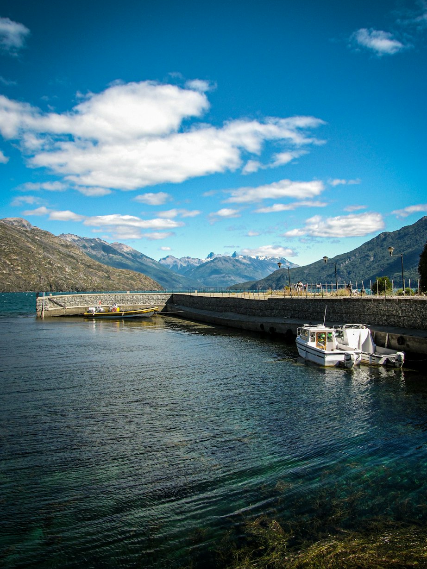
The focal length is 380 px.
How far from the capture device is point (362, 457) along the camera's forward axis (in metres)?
11.1

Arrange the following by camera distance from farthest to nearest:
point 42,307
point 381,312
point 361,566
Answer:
point 42,307 > point 381,312 > point 361,566

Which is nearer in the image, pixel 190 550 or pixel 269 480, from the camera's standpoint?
pixel 190 550

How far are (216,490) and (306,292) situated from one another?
137 feet

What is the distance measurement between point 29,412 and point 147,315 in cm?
5097

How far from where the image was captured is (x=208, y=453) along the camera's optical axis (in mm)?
11573

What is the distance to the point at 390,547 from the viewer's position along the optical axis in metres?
6.98

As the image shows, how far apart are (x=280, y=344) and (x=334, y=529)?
2770 cm

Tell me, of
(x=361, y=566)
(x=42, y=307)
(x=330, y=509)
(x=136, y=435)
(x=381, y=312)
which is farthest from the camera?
(x=42, y=307)

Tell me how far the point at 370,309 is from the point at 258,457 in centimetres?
2334

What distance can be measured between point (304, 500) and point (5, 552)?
6286 mm

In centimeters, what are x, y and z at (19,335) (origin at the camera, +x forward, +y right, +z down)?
(4302, -2202, 585)

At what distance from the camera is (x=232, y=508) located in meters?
8.44

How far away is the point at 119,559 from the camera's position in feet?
22.8

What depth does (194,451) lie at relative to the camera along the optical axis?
11.7m

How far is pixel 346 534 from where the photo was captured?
738cm

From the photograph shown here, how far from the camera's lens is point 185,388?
19.7 meters

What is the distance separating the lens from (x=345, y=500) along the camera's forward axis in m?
8.69

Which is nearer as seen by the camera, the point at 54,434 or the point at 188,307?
the point at 54,434

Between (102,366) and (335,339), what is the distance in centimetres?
1618

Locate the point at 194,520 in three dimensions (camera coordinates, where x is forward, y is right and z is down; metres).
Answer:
(8.07, -0.41, 5.08)

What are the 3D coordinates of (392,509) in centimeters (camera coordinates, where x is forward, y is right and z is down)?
(835, 399, 503)

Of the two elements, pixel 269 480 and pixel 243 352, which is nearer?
pixel 269 480
